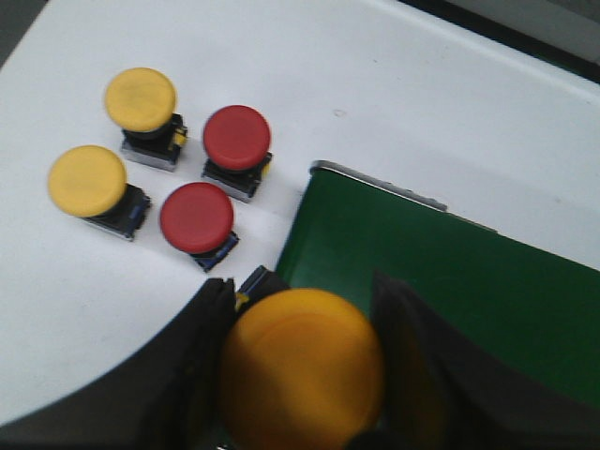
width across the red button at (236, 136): 3.6 centimetres
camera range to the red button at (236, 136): 25.3 centimetres
